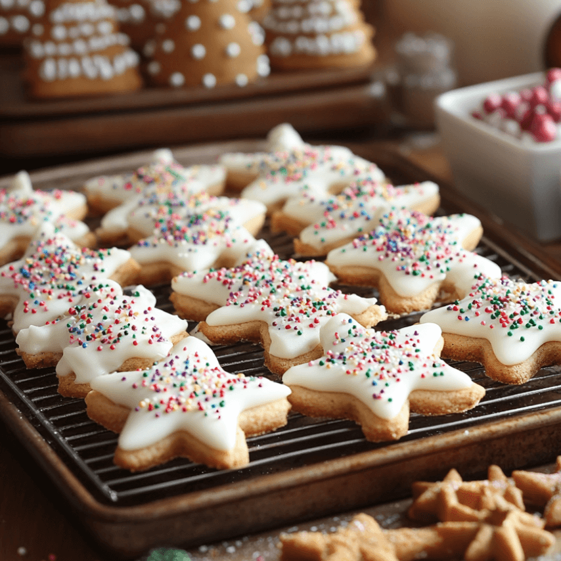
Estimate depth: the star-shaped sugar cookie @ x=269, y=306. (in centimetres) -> The star-shaped sugar cookie @ x=269, y=306 sits about 42.8 centimetres away.
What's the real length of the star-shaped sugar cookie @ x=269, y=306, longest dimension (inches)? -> That's around 3.0 inches.
